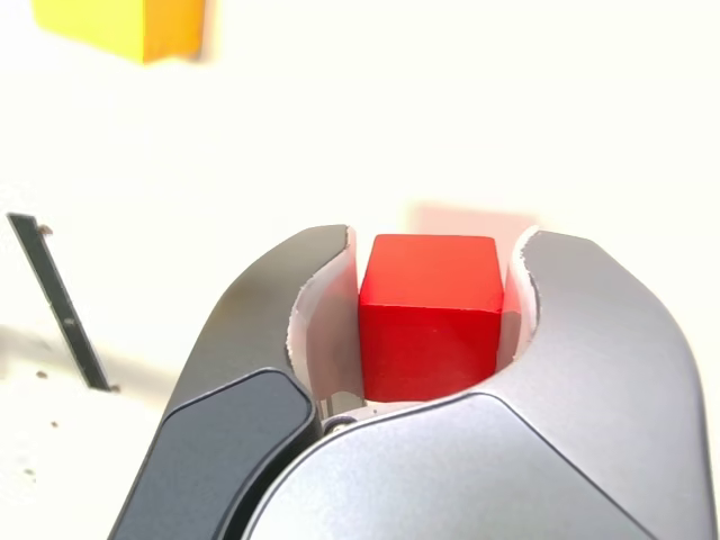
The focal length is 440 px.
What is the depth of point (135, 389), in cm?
32.5
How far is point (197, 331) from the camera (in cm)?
27.6
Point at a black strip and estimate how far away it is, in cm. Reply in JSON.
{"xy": [28, 235], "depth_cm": 26.0}
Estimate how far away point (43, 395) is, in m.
0.356
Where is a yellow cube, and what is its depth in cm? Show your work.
Location: (143, 30)
Edges: (51, 30), (201, 30)
Apparent span = 201 − 51 = 150 px
Physical span ≈ 5.2 cm
Depth = focal length × physical span ÷ apparent span = 440 × 5.2 ÷ 150 = 15.3 cm
